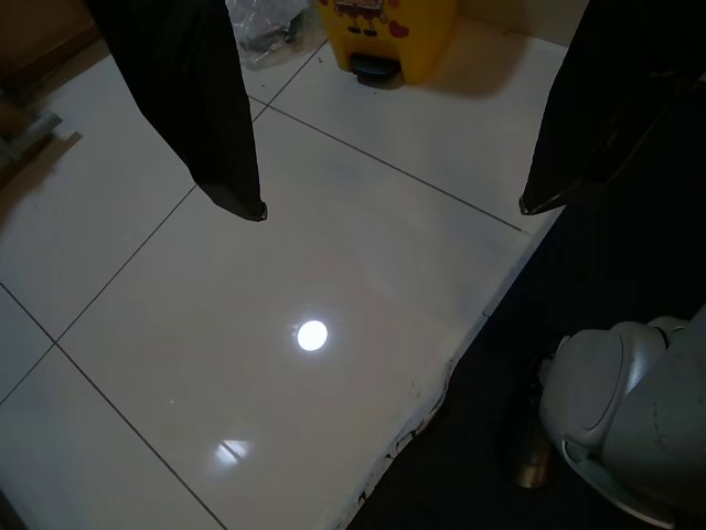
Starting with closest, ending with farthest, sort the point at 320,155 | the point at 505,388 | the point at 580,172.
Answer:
the point at 580,172 < the point at 505,388 < the point at 320,155

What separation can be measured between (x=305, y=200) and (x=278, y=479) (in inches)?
18.50

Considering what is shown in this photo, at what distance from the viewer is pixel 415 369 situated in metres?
0.649

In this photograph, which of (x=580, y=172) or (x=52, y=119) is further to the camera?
(x=52, y=119)

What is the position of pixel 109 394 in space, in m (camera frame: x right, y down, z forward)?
(-0.427, 0.218, 0.762)

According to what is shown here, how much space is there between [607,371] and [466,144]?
61.4 centimetres

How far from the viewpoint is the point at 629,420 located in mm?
223

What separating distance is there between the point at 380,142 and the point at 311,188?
155 mm

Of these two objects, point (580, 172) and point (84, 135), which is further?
point (84, 135)

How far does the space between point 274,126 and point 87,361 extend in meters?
0.571

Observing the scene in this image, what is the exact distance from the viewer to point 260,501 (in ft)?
2.074

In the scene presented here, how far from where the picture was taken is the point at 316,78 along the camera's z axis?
926 mm

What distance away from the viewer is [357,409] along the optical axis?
2.128 ft

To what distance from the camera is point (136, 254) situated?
2.798 feet

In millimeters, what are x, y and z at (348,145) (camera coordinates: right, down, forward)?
(-12, -238, 840)

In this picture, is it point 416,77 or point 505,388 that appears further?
point 416,77

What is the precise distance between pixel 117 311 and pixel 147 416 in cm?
21.3

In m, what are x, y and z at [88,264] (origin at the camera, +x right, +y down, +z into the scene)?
(-0.533, -0.011, 0.876)

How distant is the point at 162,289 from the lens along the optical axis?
812 millimetres

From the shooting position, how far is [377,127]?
84.4 cm

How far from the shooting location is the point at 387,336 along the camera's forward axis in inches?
26.73

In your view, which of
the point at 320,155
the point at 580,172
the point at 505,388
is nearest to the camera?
the point at 580,172

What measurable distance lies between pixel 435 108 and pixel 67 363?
2.752 ft
